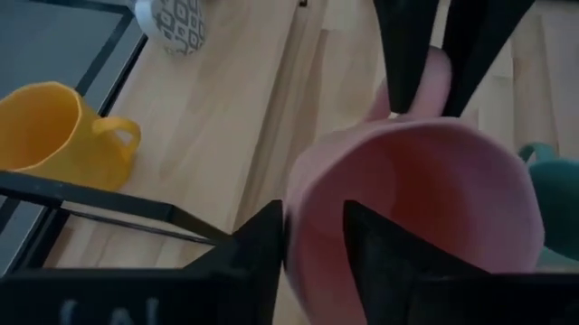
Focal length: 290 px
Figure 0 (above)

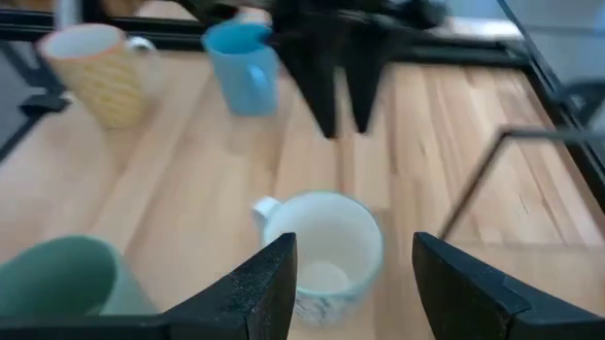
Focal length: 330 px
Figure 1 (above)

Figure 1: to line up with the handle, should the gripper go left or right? left
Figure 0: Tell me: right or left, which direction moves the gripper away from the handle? right
